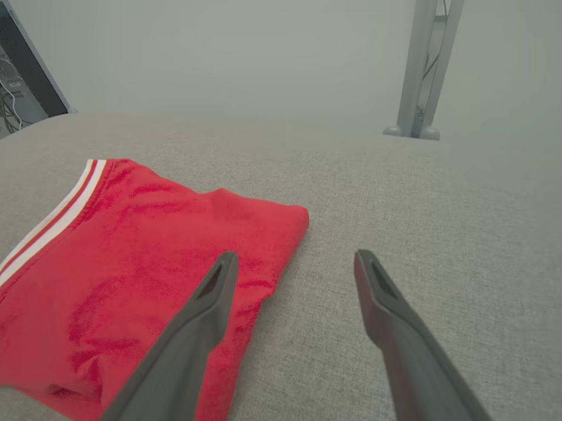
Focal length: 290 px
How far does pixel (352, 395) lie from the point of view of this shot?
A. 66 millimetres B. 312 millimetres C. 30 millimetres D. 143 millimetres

D.

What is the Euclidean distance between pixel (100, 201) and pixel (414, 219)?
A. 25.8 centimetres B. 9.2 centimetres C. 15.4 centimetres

A.

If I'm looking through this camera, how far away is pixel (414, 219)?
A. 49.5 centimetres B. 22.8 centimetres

B.

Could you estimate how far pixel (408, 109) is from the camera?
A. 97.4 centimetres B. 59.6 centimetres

B.

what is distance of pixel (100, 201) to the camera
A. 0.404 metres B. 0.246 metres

B.

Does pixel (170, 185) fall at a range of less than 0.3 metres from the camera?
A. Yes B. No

A.

